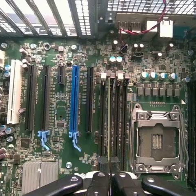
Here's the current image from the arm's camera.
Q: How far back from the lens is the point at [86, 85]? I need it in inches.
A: 9.0 in
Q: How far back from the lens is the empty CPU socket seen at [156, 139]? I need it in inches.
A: 8.7 in
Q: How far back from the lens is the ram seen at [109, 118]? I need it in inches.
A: 8.7 in
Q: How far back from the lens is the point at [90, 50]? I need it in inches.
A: 9.2 in
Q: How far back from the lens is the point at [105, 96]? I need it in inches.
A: 8.9 in
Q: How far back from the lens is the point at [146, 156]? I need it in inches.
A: 8.6 in
